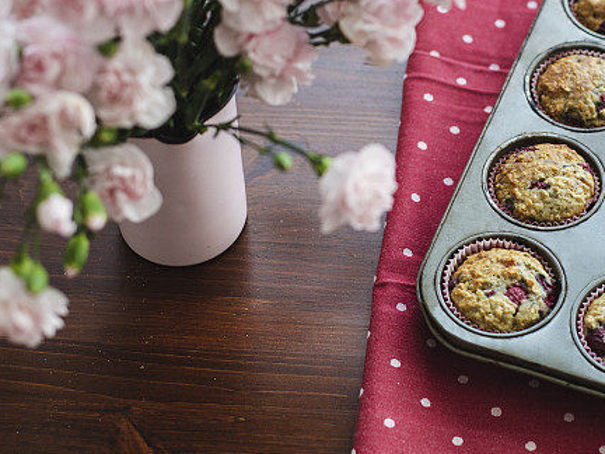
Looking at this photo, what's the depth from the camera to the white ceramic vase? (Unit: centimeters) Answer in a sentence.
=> The white ceramic vase appears at a camera distance of 85.7 centimeters.
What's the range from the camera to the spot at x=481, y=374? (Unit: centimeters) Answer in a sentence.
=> The camera depth at the spot at x=481, y=374 is 86.9 centimeters.
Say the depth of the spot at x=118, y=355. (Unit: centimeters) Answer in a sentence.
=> The camera is separated from the spot at x=118, y=355 by 87.8 centimeters.
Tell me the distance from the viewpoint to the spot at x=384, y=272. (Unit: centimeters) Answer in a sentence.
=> From the viewpoint of this photo, the spot at x=384, y=272 is 90.6 centimeters away.
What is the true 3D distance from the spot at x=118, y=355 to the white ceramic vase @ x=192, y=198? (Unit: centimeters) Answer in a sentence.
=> The straight-line distance between the spot at x=118, y=355 and the white ceramic vase @ x=192, y=198 is 10.5 centimeters.
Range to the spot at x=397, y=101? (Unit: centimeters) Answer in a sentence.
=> The photo places the spot at x=397, y=101 at a depth of 100.6 centimeters.
